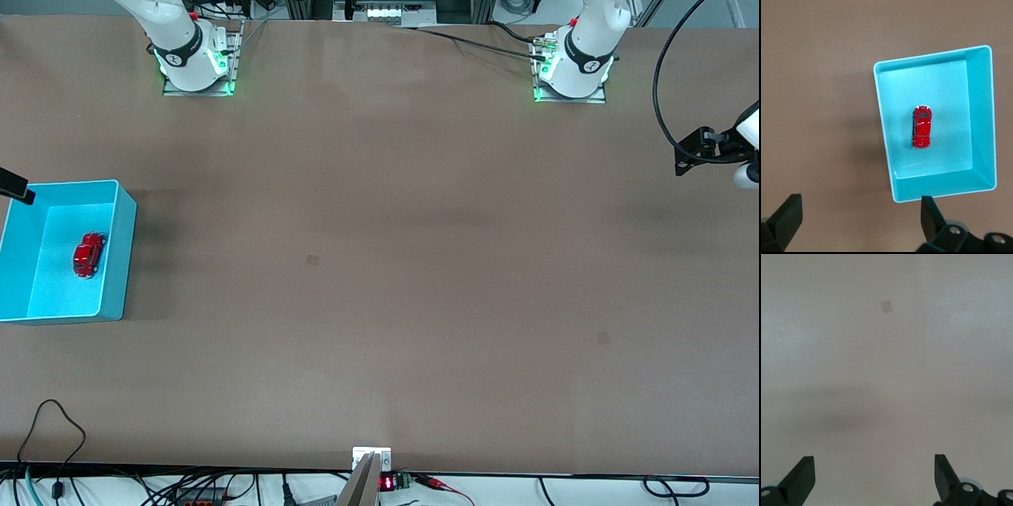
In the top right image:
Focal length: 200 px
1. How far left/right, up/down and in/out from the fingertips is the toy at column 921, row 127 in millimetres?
right by 125 mm; up by 18 mm; forward by 339 mm
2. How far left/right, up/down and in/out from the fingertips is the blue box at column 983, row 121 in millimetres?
right by 261 mm; up by 38 mm; forward by 306 mm
